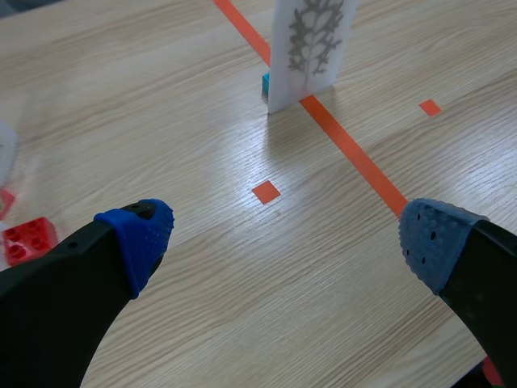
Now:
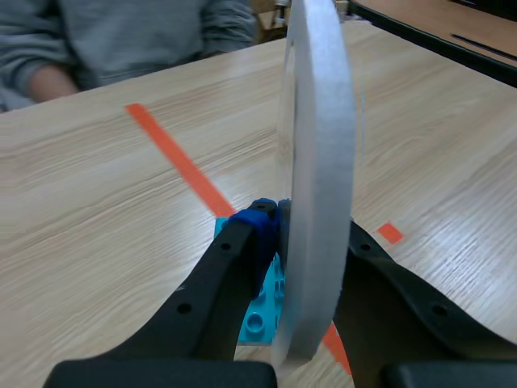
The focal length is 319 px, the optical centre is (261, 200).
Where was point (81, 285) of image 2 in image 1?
[184, 124]
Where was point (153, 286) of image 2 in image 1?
[237, 129]
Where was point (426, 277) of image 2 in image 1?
[454, 142]
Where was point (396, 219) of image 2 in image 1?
[438, 97]
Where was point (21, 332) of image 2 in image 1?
[148, 150]
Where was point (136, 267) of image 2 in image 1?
[223, 116]
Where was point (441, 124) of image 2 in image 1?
[505, 14]
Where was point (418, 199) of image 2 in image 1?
[463, 82]
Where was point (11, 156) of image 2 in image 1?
[115, 27]
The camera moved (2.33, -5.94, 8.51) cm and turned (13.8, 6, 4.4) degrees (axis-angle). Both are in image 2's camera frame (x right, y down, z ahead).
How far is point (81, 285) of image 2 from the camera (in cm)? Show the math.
In image 1: (184, 124)
Lens distortion: small
With the camera's turn undone = (184, 124) rotated by (-13.8, -6, -4.4) degrees = (147, 208)
Disparity in y = 208 - 285 = -77 px
Pixels from centre = 208 - 200 = 8 px
Depth = (focal length * move down - pixels from centre * move ahead) / disparity = (319 * (-5.94) - 8 * 8.51) / (-77) = (-1894.86 - 68.08) / (-77) = -1962.94 / (-77) = 25.5 cm
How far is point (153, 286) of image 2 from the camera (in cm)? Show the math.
In image 1: (237, 129)
Lens distortion: small
With the camera's turn undone = (237, 129) rotated by (-13.8, -6, -4.4) degrees = (201, 210)
Disparity in y = 210 - 286 = -76 px
Pixels from centre = 210 - 200 = 10 px
Depth = (focal length * move down - pixels from centre * move ahead) / disparity = (319 * (-5.94) - 10 * 8.51) / (-76) = (-1894.86 - 85.1) / (-76) = -1979.96 / (-76) = 26.1 cm
